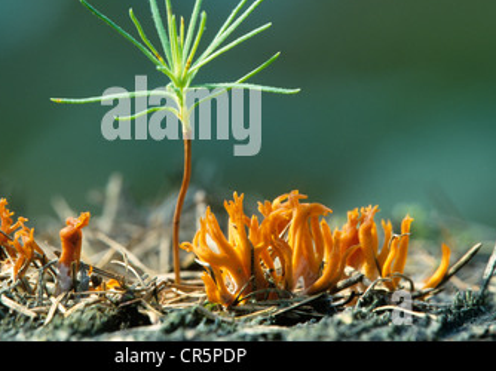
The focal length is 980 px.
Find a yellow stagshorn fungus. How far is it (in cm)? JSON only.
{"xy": [297, 250], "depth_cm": 17.8}
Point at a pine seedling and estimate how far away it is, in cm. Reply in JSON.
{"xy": [183, 69], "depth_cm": 17.8}
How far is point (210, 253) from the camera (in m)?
0.173
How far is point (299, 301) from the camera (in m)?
0.174
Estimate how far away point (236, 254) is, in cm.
17.6
